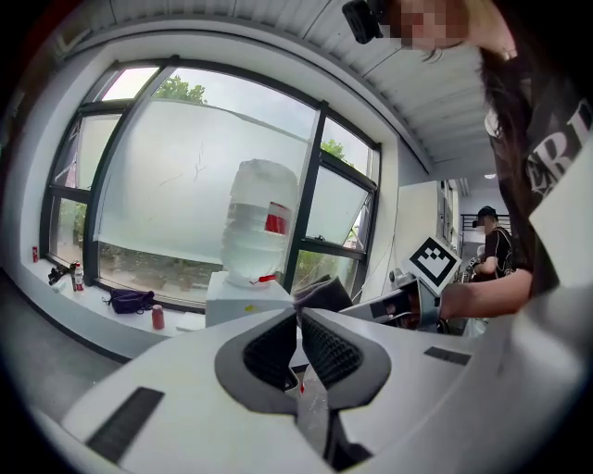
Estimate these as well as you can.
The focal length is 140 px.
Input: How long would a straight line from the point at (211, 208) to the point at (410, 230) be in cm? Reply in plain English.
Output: Around 173.6 centimeters, point to point.
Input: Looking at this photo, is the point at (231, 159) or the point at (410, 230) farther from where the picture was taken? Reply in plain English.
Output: The point at (410, 230) is the more distant one.
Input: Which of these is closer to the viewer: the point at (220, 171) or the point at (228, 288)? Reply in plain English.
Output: The point at (228, 288), it seems.
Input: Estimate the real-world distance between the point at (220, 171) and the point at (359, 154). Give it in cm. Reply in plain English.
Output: They're about 160.7 centimeters apart.
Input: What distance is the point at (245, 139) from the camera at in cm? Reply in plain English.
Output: Roughly 98.1 centimeters from the viewpoint.
